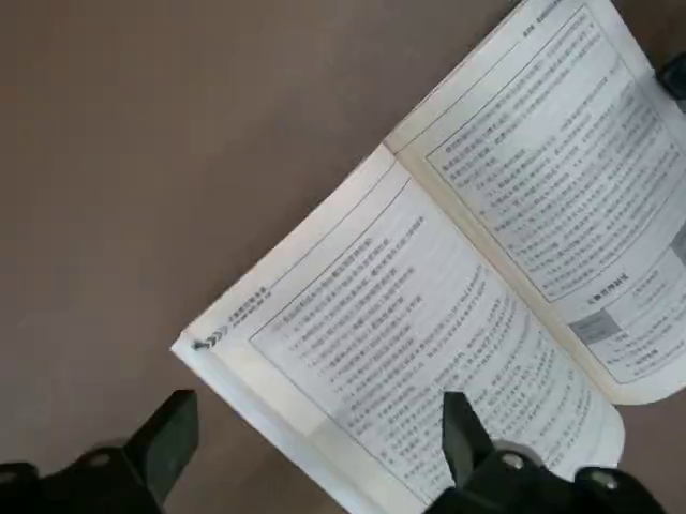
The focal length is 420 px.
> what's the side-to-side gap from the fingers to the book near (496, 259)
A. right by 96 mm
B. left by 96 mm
A. right by 96 mm
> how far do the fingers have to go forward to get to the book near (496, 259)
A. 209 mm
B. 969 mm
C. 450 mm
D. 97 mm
D. 97 mm
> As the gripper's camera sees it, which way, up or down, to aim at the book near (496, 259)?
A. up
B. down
A. up
